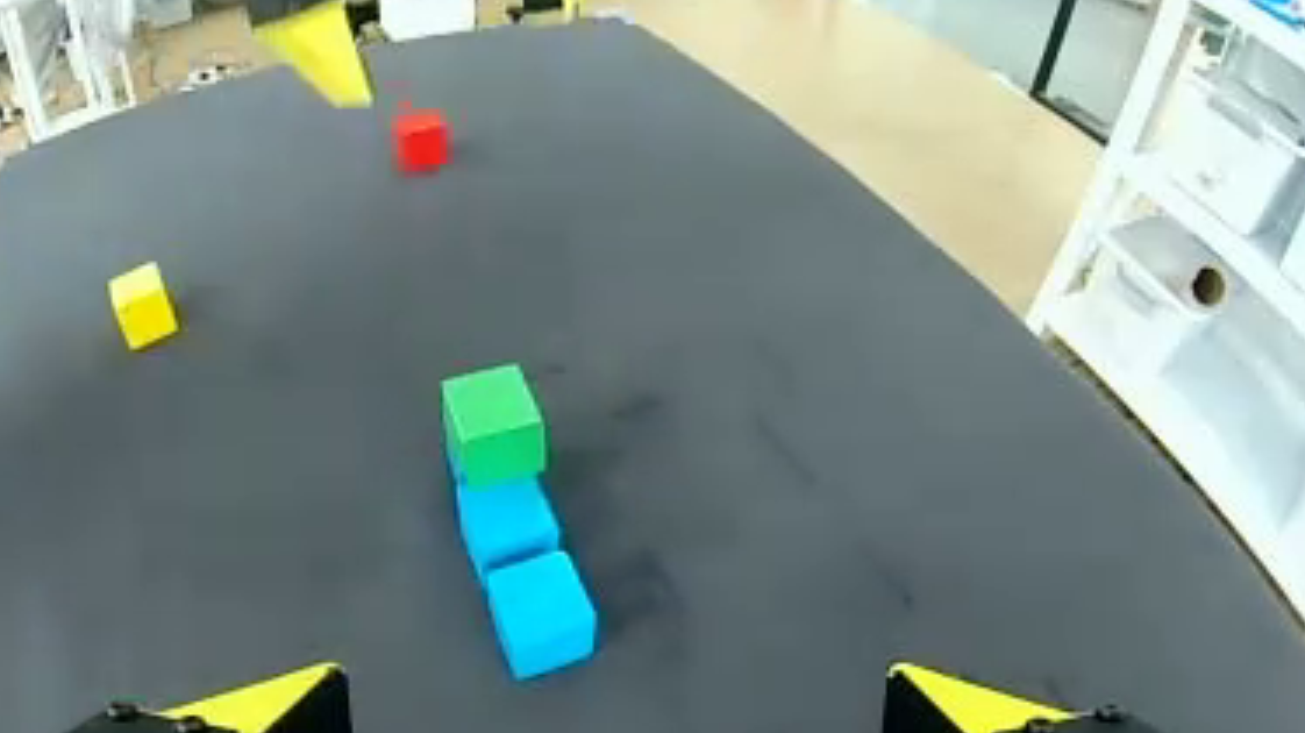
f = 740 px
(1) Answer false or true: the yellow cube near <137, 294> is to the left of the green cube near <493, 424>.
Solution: true
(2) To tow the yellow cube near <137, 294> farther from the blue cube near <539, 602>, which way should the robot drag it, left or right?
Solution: left
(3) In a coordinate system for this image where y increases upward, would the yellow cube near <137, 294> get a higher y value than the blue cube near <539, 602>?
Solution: yes
